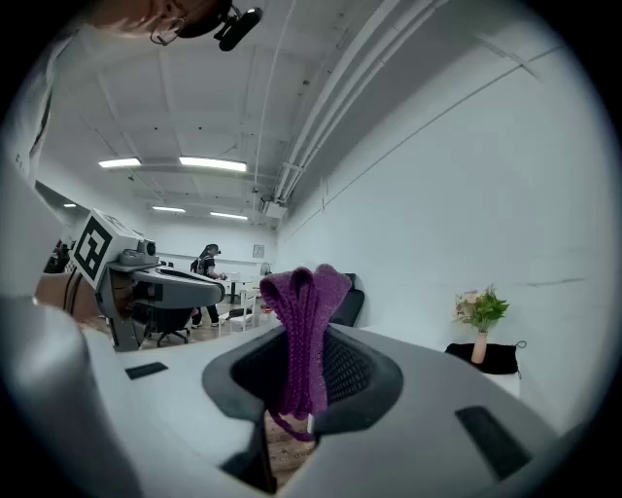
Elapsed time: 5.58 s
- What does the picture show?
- A gripper's wide-angle view shows it holding a folded purple knitted fabric in a white room, with a vase of flowers on the right, another device with a black-and-white marker on the left and a person in the background.
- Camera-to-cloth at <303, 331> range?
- Roughly 0.09 m
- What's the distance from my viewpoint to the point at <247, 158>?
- Roughly 2.70 m
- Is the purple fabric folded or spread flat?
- The purple fabric is folded and bunched up in the gripper.
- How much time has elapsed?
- 5.58 s
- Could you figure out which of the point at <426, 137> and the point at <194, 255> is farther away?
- The point at <194, 255>
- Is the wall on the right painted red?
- No, it's white.
